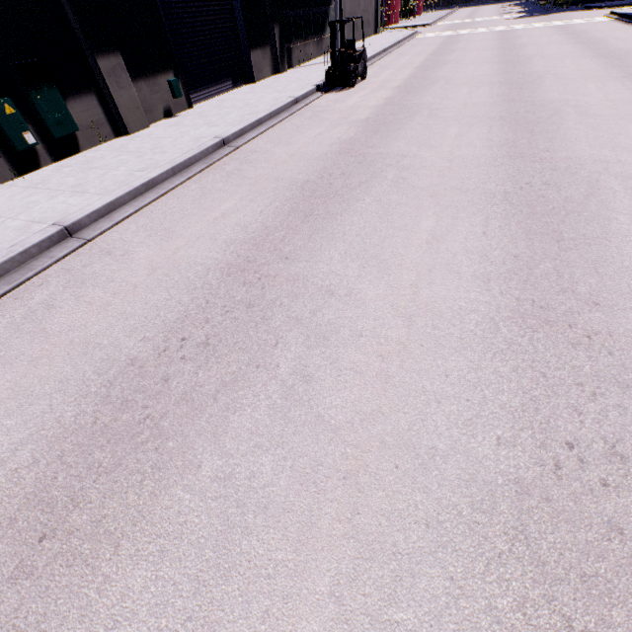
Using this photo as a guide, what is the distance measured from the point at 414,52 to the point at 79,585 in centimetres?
2760

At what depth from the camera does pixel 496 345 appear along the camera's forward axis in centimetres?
317

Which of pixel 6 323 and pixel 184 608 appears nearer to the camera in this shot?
pixel 184 608

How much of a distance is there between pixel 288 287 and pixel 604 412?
11.0 feet

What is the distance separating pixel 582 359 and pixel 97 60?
12.9 meters

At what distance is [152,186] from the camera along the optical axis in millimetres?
7020

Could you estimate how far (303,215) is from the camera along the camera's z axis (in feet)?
18.3

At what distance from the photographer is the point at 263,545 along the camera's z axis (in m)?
2.15

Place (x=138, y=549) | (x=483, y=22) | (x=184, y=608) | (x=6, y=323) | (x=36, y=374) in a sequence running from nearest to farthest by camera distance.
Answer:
1. (x=184, y=608)
2. (x=138, y=549)
3. (x=36, y=374)
4. (x=6, y=323)
5. (x=483, y=22)

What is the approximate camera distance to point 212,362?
132 inches

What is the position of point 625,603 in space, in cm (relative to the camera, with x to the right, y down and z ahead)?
(175, 163, 179)

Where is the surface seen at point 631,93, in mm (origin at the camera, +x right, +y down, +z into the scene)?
(9126, -6441, 9141)

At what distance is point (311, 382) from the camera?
306cm

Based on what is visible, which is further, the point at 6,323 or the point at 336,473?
the point at 6,323

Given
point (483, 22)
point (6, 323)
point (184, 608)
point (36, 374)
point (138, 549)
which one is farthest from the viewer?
point (483, 22)

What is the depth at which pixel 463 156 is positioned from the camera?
687cm

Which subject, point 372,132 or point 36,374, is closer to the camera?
point 36,374

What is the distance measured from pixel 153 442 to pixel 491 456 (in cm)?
278

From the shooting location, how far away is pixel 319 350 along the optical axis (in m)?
3.34

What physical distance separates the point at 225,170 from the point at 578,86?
11.7 m

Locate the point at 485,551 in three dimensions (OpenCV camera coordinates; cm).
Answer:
(108, 150, 202)

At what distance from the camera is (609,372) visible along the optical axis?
112 inches

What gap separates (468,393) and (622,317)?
1.99 metres
